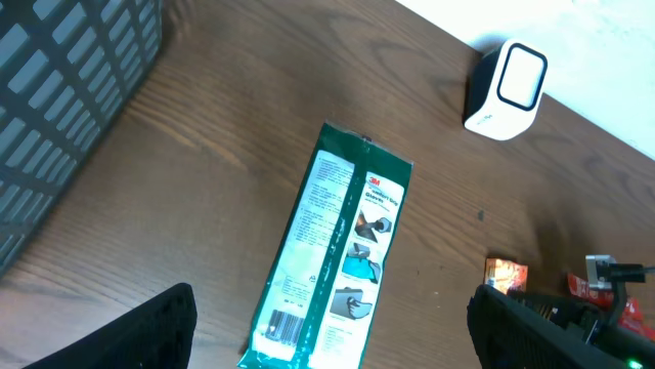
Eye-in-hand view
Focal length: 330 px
Tool tip moves 3.8 in along its heading. Still short of the grey slatted basket at [80, 44] afterwards?
1) No 2) Yes
2
how much do i slide the jaws over and up or down so they're lined up on the grey slatted basket at [80, 44]
1) right 6 in, down 2 in 2) left 6 in, down 2 in 3) right 6 in, up 2 in 4) left 6 in, up 2 in
4
How far are the gripper fingertips from the packet at [312, 321]?
1) 7 in 2) 12 in 3) 20 in
2
